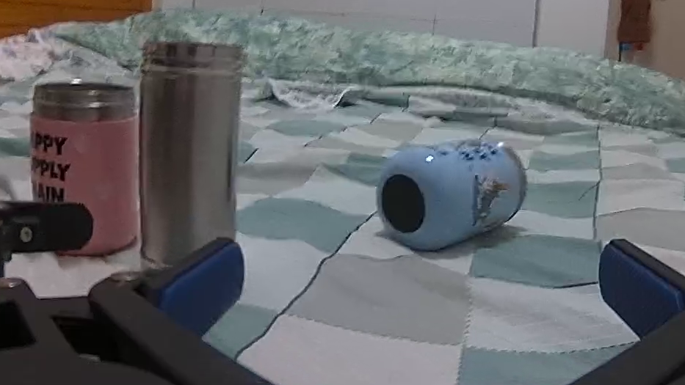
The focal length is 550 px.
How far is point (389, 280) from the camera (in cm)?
33.7
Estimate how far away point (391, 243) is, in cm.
40.9
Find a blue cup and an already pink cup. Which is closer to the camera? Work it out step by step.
Blue cup: at (440, 195), depth ≈ 39.7 cm
Already pink cup: at (85, 142), depth ≈ 30.1 cm
Depths: 30.1 < 39.7
Closer to the camera: already pink cup
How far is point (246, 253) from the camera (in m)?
0.356
